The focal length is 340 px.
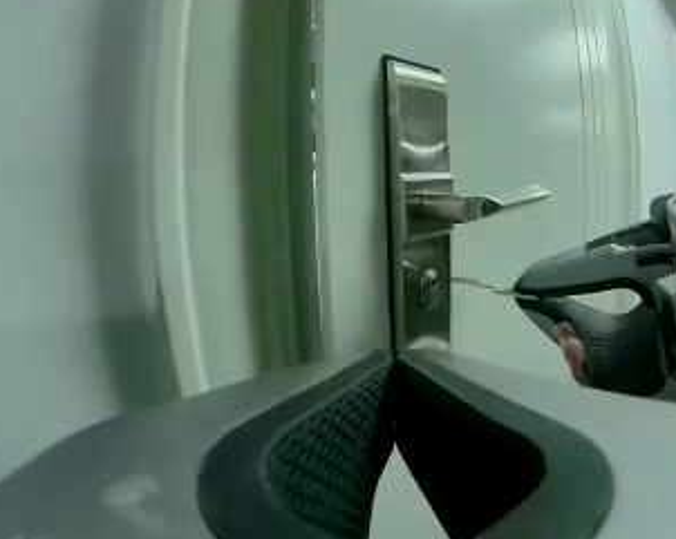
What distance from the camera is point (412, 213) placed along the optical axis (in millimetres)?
269

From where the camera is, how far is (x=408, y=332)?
0.29m

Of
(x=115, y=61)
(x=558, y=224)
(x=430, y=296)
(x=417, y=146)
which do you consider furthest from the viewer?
(x=558, y=224)

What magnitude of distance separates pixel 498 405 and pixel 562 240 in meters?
0.51

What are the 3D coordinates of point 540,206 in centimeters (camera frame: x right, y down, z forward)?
(27.8, -7.7, 40.9)

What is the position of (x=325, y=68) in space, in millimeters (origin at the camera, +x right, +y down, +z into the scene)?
(-12, -141, 212)

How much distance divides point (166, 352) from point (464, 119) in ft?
1.08

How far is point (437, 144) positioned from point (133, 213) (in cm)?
24.3

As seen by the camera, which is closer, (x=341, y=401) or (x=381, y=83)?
(x=341, y=401)

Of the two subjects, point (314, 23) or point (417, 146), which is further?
point (417, 146)

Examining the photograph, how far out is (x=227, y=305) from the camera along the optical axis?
246mm

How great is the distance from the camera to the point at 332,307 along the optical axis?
25.7 centimetres

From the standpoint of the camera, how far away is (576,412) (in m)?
0.07

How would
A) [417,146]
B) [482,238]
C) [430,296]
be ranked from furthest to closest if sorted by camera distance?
[482,238]
[430,296]
[417,146]

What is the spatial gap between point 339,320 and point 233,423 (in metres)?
0.19

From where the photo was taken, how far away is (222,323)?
9.74 inches

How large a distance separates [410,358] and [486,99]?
327mm

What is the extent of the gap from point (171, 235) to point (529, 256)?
1.345 feet

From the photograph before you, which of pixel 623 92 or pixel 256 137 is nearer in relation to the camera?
pixel 256 137

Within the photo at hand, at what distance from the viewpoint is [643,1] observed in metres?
0.70

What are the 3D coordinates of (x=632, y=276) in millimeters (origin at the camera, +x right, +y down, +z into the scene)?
(170, 13, 157)

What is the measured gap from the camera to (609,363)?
0.16 meters

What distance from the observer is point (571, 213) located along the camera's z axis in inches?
18.79
